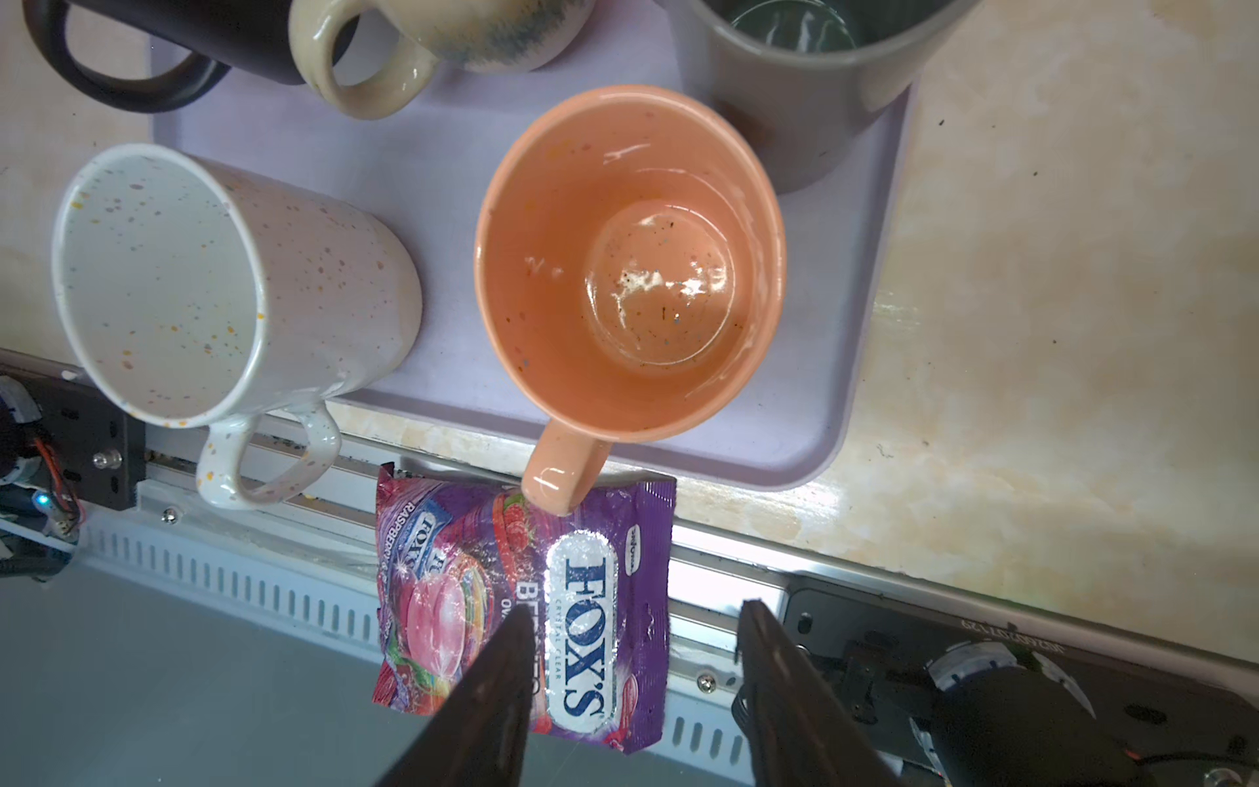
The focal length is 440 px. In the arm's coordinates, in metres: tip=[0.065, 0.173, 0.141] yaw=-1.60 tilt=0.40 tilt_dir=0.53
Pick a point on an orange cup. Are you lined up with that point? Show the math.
Orange cup: pixel (631, 247)
Where the gripper would land: (688, 448)
Offset right in the picture ≈ -0.025 m
Offset up in the picture ≈ 0.090 m
Picture right, in the arm's axes = (cos(yaw), sin(yaw)) = (cos(-1.60), sin(-1.60)) = (-0.029, -1.000)
Picture up, in the arm's axes = (-sin(yaw), cos(yaw)) = (1.000, -0.029)
Move = offset right × picture right + offset up × picture up = -0.025 × (-0.029, -1.000) + 0.090 × (1.000, -0.029) = (0.091, 0.022) m
Target = tip + move = (0.065, 0.173) + (0.091, 0.022) = (0.156, 0.195) m
Length of the move = √(0.091² + 0.022²) = 0.094 m
Lined up (within 0.02 m)? 0.094 ≥ 0.02, so no
